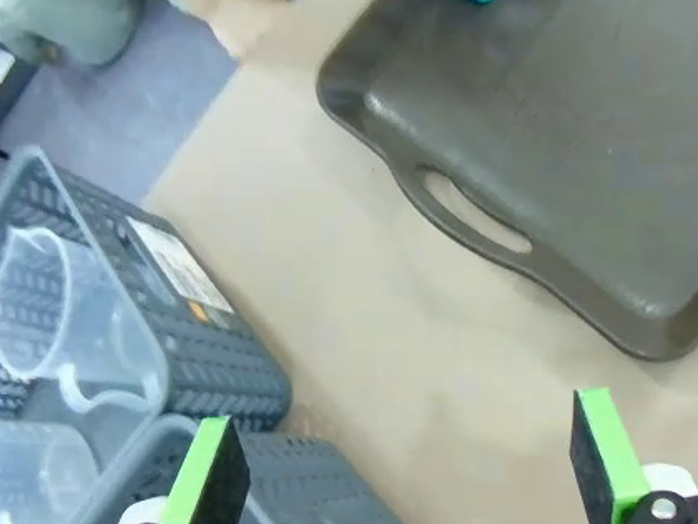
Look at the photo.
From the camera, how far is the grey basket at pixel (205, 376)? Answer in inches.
12.0 inches
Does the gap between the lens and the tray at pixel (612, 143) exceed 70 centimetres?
No
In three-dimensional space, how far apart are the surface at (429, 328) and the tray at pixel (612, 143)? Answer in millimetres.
150 millimetres
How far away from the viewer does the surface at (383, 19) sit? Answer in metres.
0.385 metres
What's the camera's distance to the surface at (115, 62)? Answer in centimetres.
209.6 centimetres
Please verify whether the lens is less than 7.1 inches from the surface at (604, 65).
No
